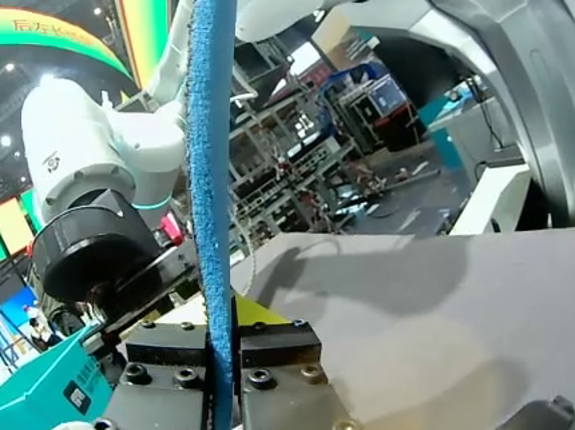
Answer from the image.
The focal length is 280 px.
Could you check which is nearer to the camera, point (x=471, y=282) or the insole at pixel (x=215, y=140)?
The insole at pixel (x=215, y=140), I think.
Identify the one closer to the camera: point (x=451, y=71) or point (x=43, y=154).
Point (x=43, y=154) is closer to the camera.
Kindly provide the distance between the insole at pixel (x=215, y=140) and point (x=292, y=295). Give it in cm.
roughly 46.9 cm
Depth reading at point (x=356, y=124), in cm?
Roughly 489.2 cm from the viewpoint.
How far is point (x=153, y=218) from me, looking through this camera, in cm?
Close to 35.0 cm.
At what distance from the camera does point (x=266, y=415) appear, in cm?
Somewhere near 5.5 cm.
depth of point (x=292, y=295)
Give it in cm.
It's roughly 50.0 cm from the lens.
